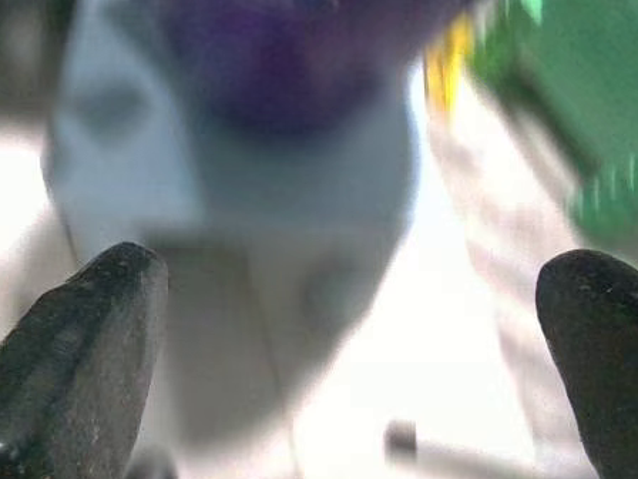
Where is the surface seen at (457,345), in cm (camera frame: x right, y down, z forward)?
(17.4, 13.4, 73.5)

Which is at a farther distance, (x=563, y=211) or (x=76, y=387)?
(x=563, y=211)

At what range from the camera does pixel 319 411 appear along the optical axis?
0.677 m

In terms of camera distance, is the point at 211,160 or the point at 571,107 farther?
the point at 571,107

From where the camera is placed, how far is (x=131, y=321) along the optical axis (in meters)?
0.081

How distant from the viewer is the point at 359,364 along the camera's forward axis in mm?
704

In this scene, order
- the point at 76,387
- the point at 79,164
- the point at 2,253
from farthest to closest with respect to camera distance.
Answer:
the point at 2,253
the point at 79,164
the point at 76,387

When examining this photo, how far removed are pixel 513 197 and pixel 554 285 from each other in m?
0.758

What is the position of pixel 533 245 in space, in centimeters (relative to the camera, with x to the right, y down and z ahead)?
(29.3, 0.9, 80.0)

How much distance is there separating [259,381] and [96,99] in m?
0.378

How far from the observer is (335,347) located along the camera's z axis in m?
0.706

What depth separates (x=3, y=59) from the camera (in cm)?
78.0

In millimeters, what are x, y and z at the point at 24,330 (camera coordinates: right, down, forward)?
(-35, 11, 67)

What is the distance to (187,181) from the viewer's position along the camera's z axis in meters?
0.428

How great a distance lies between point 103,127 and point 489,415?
0.554 meters

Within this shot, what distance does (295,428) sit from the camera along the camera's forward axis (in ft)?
2.181

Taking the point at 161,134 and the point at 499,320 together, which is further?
the point at 499,320

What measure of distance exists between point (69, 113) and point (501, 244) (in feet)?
1.890

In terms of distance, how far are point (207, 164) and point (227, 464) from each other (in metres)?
0.366

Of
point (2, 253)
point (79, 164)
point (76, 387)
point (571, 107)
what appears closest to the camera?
point (76, 387)

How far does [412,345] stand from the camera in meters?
0.724

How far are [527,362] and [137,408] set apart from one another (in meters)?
0.733

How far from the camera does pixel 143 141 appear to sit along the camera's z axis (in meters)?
0.430
